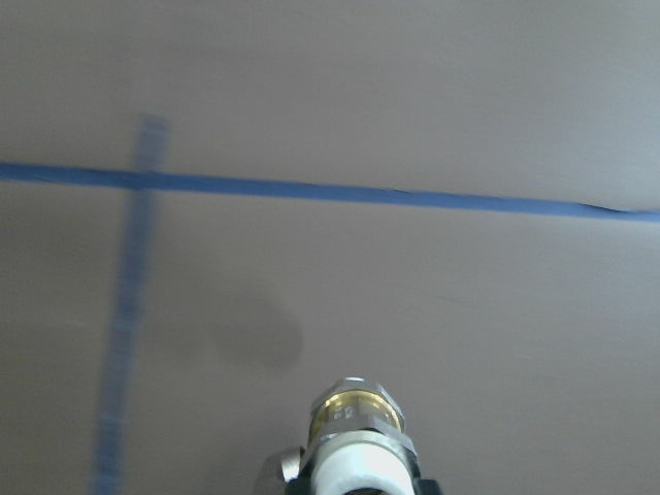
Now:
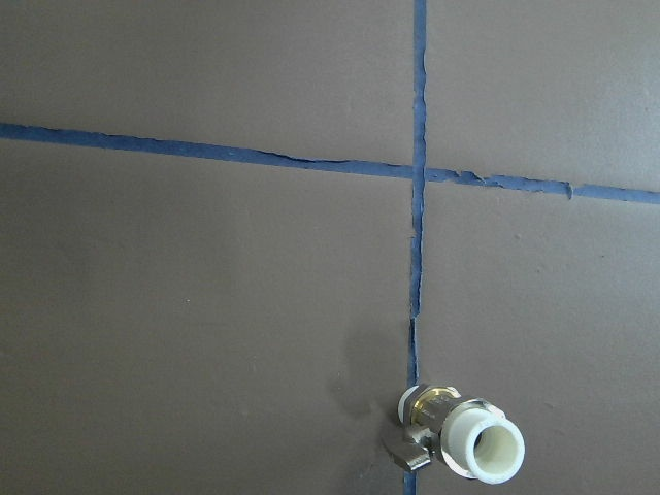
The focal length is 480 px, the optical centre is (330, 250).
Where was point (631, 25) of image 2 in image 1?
out of view
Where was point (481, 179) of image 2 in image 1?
out of view
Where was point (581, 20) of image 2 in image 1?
out of view
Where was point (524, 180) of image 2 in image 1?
out of view
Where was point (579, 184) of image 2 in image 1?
out of view
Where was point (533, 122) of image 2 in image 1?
out of view
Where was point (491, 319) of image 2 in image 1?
out of view
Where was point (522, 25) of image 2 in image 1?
out of view
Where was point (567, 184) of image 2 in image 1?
out of view
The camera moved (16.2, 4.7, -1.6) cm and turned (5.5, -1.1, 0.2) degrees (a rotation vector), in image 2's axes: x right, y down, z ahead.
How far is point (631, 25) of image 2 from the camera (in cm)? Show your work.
Same point in image 1: out of view, so can't triangulate
Depth by eye ≈ 40.7 cm
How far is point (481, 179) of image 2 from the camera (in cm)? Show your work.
Same point in image 1: out of view, so can't triangulate
Depth by eye ≈ 36.1 cm
